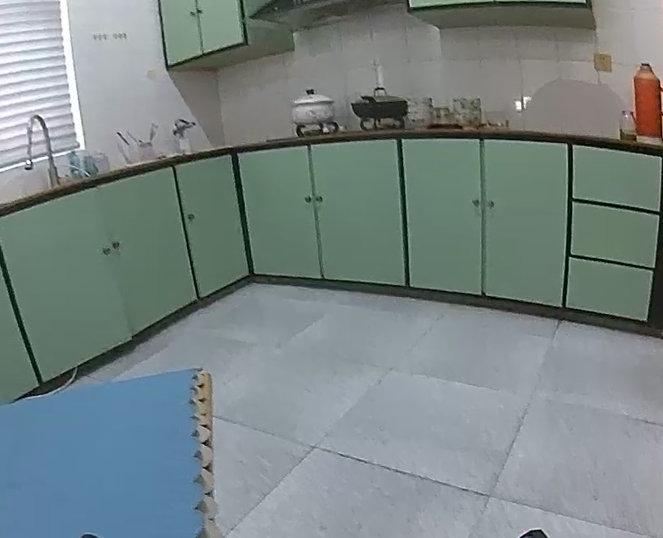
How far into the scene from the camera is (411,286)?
90.96 inches

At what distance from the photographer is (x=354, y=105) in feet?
7.855

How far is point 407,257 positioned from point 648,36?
5.566 ft

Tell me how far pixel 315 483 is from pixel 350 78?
2290mm

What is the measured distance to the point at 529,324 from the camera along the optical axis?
196.0 cm

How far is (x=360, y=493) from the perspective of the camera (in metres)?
1.091

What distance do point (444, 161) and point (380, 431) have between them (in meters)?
1.218

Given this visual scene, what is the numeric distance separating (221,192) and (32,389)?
4.472ft

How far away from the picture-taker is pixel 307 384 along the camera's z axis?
5.369ft

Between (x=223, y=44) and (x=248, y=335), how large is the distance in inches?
65.26

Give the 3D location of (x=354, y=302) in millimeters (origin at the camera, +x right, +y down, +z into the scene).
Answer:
(107, 156, 2357)

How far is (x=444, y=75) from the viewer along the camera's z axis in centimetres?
246.4

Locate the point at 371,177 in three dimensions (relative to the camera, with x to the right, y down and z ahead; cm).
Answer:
(18.0, -42.4, 225.8)

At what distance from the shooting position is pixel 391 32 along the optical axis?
2.535 metres

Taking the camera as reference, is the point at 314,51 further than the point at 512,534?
Yes

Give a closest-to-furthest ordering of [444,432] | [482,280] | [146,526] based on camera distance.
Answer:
1. [146,526]
2. [444,432]
3. [482,280]

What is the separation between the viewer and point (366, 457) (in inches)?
48.10

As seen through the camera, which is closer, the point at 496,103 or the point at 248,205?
the point at 496,103

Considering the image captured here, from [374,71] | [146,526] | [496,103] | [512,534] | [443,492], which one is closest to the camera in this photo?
[146,526]

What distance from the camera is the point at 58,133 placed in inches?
88.08

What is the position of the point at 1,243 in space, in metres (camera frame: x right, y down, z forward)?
(-1.187, -0.166, 1.535)

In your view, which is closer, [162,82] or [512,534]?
[512,534]

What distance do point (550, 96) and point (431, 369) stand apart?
1.554m
